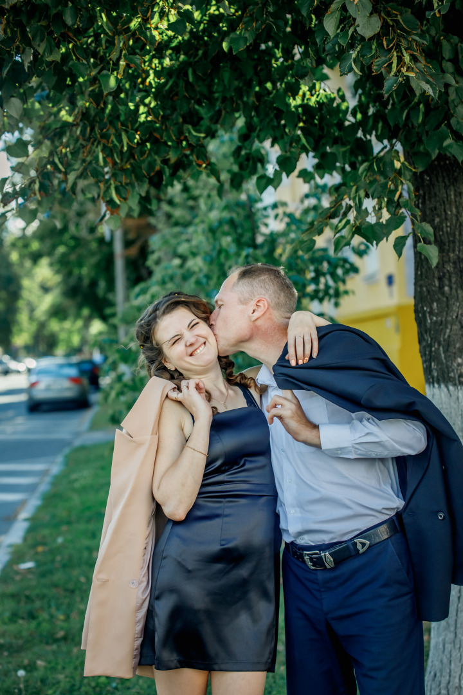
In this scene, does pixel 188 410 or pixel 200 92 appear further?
pixel 200 92

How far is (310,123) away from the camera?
3475 mm

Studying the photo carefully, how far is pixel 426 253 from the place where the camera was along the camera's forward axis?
2678 millimetres

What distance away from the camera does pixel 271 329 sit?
8.77 ft

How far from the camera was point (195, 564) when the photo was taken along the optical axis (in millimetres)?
2416

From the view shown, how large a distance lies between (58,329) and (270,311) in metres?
63.1

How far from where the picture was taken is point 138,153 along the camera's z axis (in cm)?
357

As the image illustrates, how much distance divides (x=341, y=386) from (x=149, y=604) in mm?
1088

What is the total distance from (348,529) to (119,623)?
2.96 feet

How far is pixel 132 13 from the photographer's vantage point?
2723mm

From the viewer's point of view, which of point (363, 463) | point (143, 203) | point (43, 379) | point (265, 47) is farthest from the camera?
point (43, 379)

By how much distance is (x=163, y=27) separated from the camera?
3.19 m

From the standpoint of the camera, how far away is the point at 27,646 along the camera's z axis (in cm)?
470

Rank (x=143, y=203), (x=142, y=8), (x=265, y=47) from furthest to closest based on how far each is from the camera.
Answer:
1. (x=143, y=203)
2. (x=265, y=47)
3. (x=142, y=8)

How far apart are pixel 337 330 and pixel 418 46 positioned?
3.68 feet

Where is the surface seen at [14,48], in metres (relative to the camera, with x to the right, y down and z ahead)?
(-0.87, -1.19, 2.66)

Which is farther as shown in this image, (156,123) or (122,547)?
(156,123)

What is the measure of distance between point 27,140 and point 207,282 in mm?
2927

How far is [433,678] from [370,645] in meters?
1.33

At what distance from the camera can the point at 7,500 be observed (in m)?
9.19

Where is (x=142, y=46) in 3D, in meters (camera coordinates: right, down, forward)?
(-0.42, -1.41, 3.14)

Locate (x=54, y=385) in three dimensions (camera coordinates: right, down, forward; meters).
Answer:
(-5.85, 1.26, 22.03)
